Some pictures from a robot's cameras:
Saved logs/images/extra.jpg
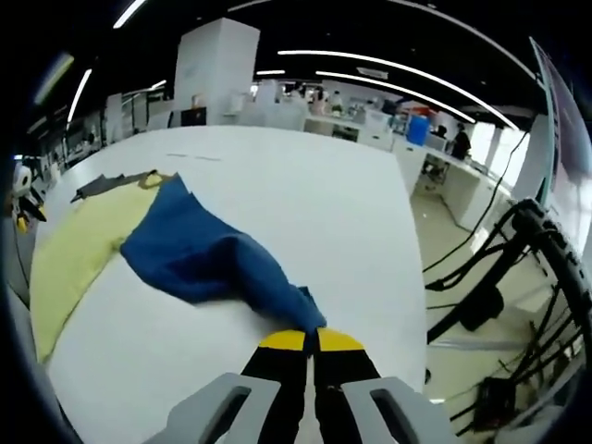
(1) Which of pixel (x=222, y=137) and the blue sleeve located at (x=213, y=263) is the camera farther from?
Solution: pixel (x=222, y=137)
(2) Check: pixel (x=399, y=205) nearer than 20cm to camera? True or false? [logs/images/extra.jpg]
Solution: False
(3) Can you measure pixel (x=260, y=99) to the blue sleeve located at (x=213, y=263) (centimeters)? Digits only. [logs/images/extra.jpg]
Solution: 267.0
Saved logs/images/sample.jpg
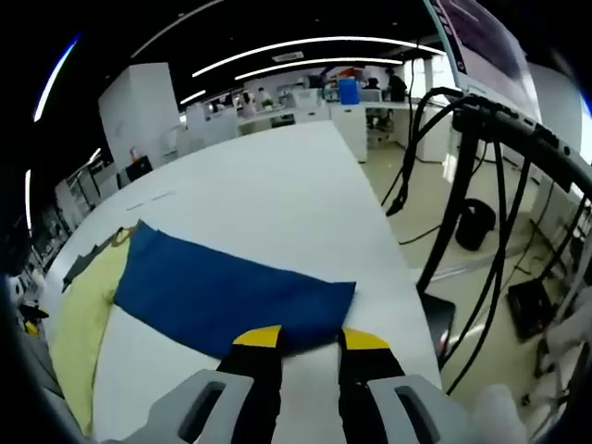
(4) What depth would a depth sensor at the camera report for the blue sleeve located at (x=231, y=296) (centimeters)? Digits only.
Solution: 16.0
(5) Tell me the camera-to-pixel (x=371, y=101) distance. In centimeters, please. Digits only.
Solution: 232.9
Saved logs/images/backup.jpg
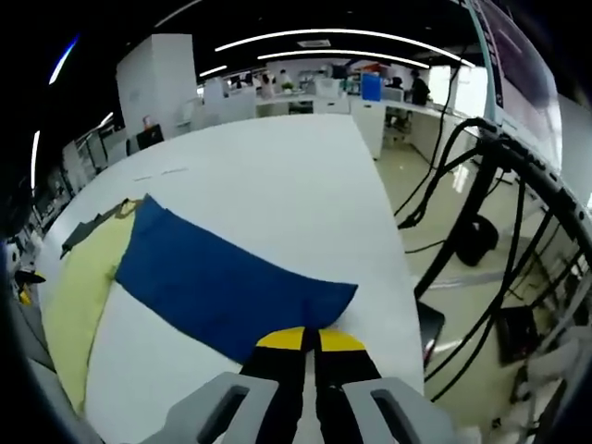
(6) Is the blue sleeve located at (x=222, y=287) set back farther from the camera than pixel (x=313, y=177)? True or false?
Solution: False
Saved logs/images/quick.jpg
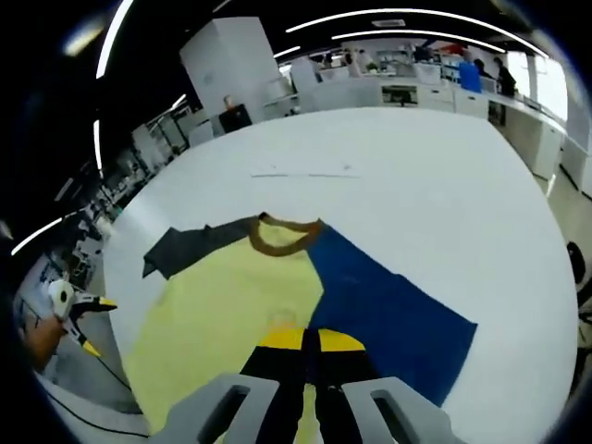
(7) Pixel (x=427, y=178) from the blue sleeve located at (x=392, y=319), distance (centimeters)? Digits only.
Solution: 26.6
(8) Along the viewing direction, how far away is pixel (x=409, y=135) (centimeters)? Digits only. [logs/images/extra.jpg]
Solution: 194.3
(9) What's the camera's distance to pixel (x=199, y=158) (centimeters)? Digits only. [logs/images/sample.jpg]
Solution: 71.6
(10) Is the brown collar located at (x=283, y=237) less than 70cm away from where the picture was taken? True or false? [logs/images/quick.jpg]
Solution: True
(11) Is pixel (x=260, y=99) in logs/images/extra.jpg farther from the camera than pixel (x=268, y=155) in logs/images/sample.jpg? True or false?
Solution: True
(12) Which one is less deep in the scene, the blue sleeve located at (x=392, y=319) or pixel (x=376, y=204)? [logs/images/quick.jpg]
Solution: blue sleeve located at (x=392, y=319)
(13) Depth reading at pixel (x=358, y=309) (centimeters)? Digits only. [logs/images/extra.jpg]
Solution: 16.6
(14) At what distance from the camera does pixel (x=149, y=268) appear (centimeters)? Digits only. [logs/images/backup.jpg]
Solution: 18.5
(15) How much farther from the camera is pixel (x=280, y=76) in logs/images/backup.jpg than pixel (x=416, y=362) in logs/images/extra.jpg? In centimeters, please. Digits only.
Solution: 389.6
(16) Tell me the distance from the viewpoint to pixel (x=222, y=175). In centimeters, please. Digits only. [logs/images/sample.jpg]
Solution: 43.3
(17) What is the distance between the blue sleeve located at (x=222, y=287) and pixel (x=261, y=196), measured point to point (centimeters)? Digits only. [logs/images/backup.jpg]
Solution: 15.5
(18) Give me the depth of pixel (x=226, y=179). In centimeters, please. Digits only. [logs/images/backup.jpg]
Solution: 33.9
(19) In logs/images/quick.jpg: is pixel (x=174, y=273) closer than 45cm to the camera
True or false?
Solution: True
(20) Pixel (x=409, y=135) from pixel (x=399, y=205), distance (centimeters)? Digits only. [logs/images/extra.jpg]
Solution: 226.8
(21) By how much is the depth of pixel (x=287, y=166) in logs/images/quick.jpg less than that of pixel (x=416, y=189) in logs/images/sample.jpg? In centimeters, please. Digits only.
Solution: 126.0
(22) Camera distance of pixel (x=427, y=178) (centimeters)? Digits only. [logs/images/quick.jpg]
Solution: 29.7
